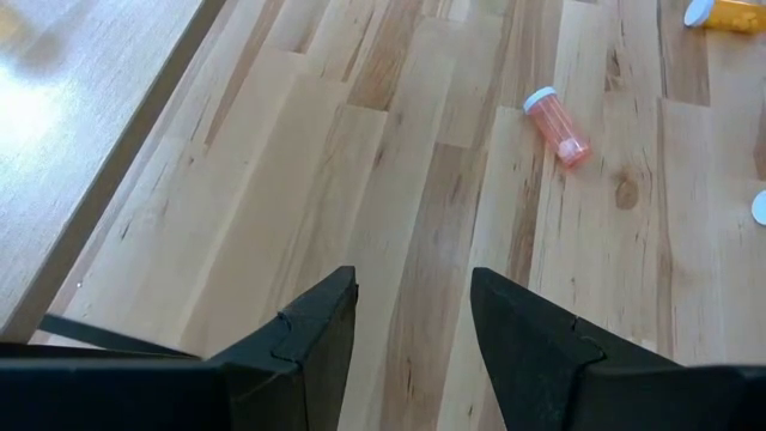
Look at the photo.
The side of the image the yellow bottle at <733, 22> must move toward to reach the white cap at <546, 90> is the left.
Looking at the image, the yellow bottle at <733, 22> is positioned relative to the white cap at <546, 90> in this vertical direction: up.
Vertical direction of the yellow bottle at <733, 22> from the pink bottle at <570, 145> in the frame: up
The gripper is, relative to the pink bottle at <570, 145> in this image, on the left.
